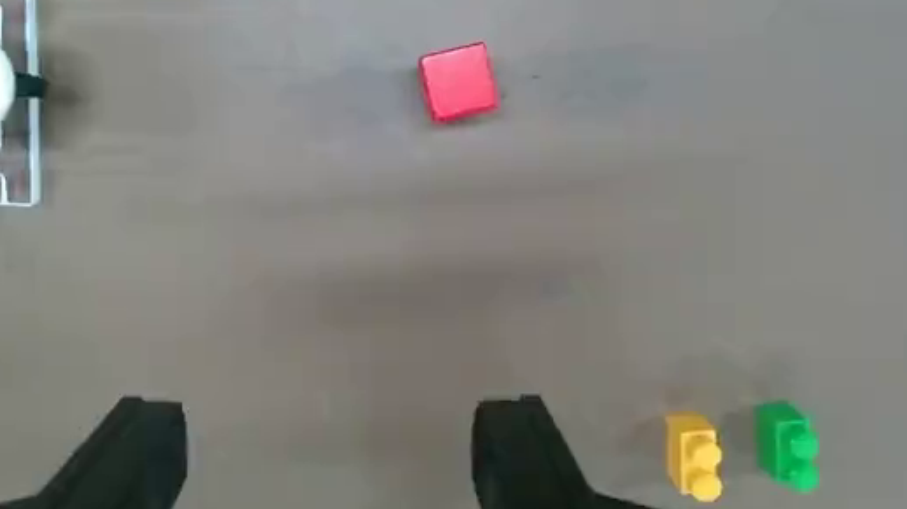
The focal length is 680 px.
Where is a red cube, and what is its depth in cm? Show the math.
Pixel: (459, 81)
Edge pixels: (423, 91), (493, 74)
Apparent span = √((493 − 423)² + (91 − 74)²) = 72 px
Actual span ≈ 5.2 cm
Distance from the camera = focal length × actual span / apparent span = 680 × 5.2 / 72 = 49.1 cm
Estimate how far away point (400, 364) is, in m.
0.64
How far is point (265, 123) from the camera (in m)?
0.60
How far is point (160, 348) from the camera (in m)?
0.64
